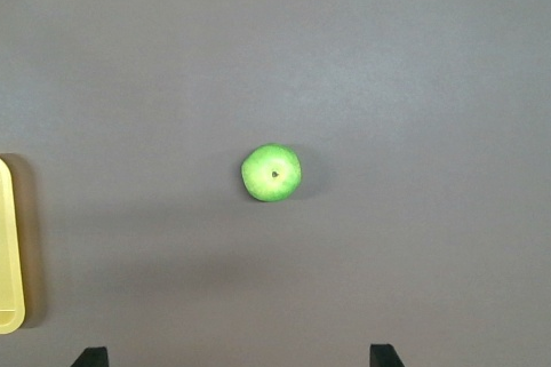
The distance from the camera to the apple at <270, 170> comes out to 56.1cm.
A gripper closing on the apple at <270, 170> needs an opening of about 7.4cm.
